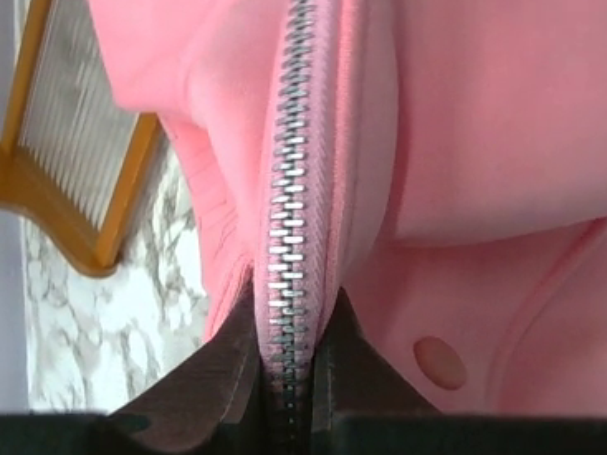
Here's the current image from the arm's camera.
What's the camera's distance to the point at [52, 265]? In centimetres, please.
Roughly 66.2 centimetres.
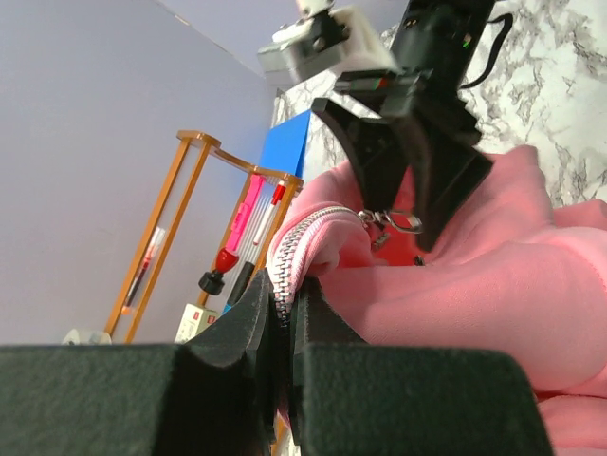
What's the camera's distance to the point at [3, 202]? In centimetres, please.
Roughly 57.6 centimetres.
